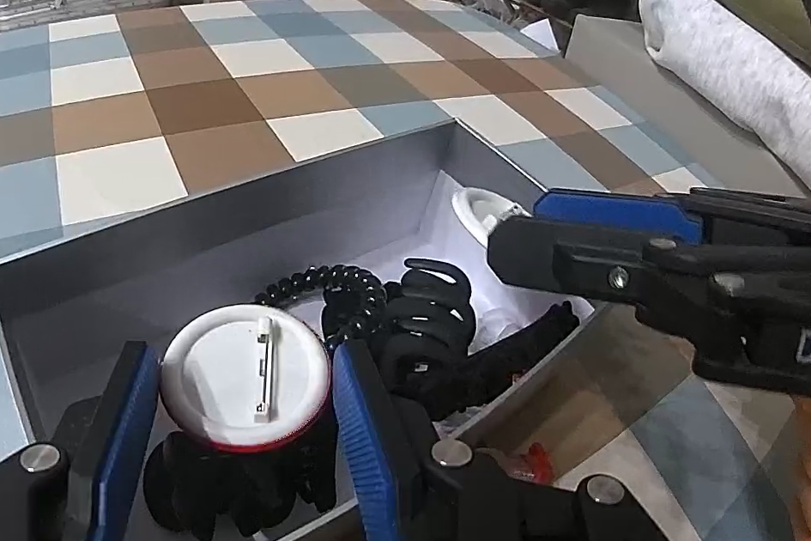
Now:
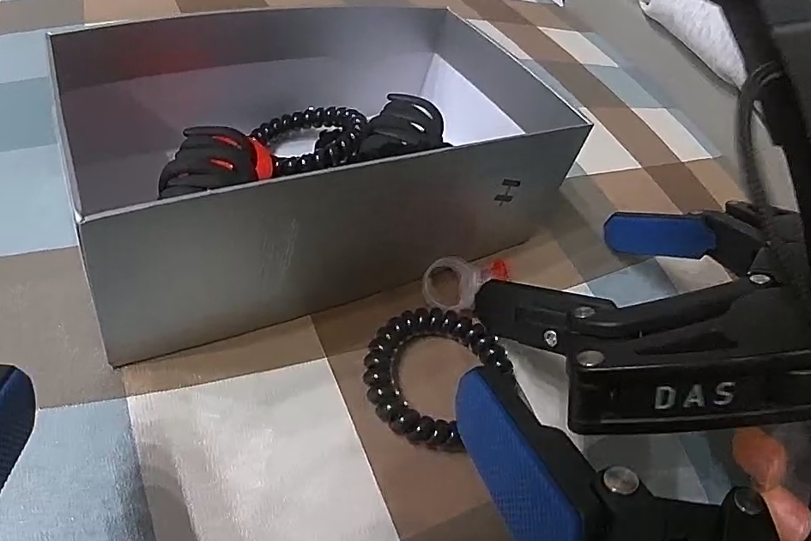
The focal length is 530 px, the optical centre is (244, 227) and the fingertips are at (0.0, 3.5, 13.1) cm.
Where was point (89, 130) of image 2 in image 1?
[50, 349]
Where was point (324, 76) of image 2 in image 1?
[326, 226]
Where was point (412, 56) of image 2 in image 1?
[419, 182]
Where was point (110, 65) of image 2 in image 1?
[62, 285]
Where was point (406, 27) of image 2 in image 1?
[411, 155]
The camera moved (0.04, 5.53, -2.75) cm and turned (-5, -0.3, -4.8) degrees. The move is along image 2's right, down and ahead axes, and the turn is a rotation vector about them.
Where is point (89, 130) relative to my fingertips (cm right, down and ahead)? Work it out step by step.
In image 1: (50, 349)
Lens distortion: small
Without the rotation = (50, 349) rotated by (5, 0.3, 4.8) degrees = (49, 285)
Parallax in y = 285 - 130 = 155 px
Pixels from centre = 285 - 227 = 58 px
Depth = (focal length · move down - pixels from centre · move ahead) / parallax = (530 · 5.53 - 58 · (-2.75)) / 155 = (2930.9 - (-159.5)) / 155 = 3090.4 / 155 = 19.9 cm
Right of the camera ≈ -6.1 cm
Down from the camera ≈ -3.8 cm
From the fingertips = (right, down, depth) - fingertips = (-6.1, -3.8, 19.9) - (0.0, 3.5, 13.1) = (-6.1, -7.3, 6.8) cm
Between the fingers? no
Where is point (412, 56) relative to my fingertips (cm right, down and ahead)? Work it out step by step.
In image 1: (419, 182)
Lens distortion: too large to triangulate
Depth by eye ≈ 24.2 cm
Right of the camera ≈ 8.3 cm
Down from the camera ≈ -8.4 cm
From the fingertips = (right, down, depth) - fingertips = (8.3, -8.4, 24.2) - (0.0, 3.5, 13.1) = (8.3, -11.9, 11.1) cm
Between the fingers? no
